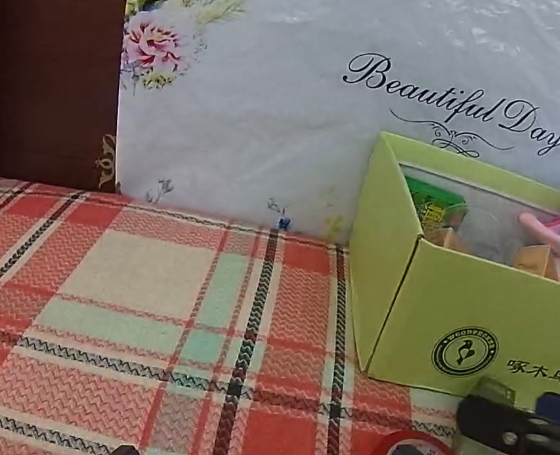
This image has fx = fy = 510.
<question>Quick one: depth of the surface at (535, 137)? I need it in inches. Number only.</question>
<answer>13.4</answer>
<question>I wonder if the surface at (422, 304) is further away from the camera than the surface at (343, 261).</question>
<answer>no</answer>
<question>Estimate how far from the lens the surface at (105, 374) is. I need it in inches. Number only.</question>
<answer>8.6</answer>
